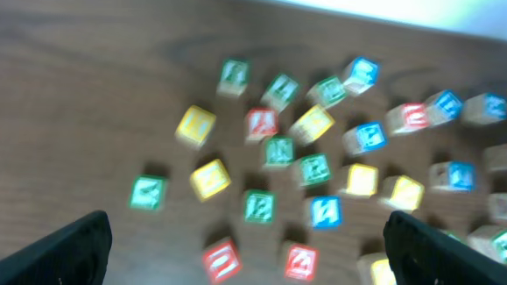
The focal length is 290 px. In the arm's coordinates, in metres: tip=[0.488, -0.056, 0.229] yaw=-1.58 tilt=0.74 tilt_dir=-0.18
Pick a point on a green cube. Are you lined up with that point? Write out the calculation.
Green cube: at (149, 187)
Going straight down, the gripper lands at: (212, 213)
Gap right in the picture ~ -0.065 m
Gap up in the picture ~ 0.025 m
Picture right, in the arm's axes = (cos(yaw), sin(yaw)) = (cos(-1.58), sin(-1.58)) = (-0.009, -1.000)
Picture up, in the arm's axes = (-sin(yaw), cos(yaw)) = (1.000, -0.009)
Move = gap right * picture right + gap up * picture up = -0.065 * (-0.009, -1.000) + 0.025 * (1.000, -0.009) = (0.026, 0.065) m
Target = tip + move = (0.488, -0.056) + (0.026, 0.065) = (0.514, 0.009) m
Distance to move = sqrt(0.026**2 + 0.065**2) = 0.070 m
Lined up (within 0.02 m)? 0.070 >= 0.02, so no
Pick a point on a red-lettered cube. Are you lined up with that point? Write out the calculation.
Red-lettered cube: at (221, 258)
Going straight down, the gripper lands at: (212, 213)
Gap right in the picture ~ 0.009 m
Gap up in the picture ~ -0.042 m
Picture right, in the arm's axes = (cos(yaw), sin(yaw)) = (cos(-1.58), sin(-1.58)) = (-0.009, -1.000)
Picture up, in the arm's axes = (-sin(yaw), cos(yaw)) = (1.000, -0.009)
Move = gap right * picture right + gap up * picture up = 0.009 * (-0.009, -1.000) + (-0.042) * (1.000, -0.009) = (-0.042, -0.009) m
Target = tip + move = (0.488, -0.056) + (-0.042, -0.009) = (0.446, -0.065) m
Distance to move = sqrt((-0.042)**2 + (-0.009)**2) = 0.043 m
Lined up (within 0.02 m)? 0.043 >= 0.02, so no
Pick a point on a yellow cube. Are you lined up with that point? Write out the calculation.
Yellow cube: at (316, 122)
Going straight down, the gripper lands at: (212, 213)
Gap right in the picture ~ 0.114 m
Gap up in the picture ~ 0.102 m
Picture right, in the arm's axes = (cos(yaw), sin(yaw)) = (cos(-1.58), sin(-1.58)) = (-0.009, -1.000)
Picture up, in the arm's axes = (-sin(yaw), cos(yaw)) = (1.000, -0.009)
Move = gap right * picture right + gap up * picture up = 0.114 * (-0.009, -1.000) + 0.102 * (1.000, -0.009) = (0.101, -0.115) m
Target = tip + move = (0.488, -0.056) + (0.101, -0.115) = (0.589, -0.171) m
Distance to move = sqrt(0.101**2 + (-0.115)**2) = 0.153 m
Lined up (within 0.02 m)? 0.153 >= 0.02, so no
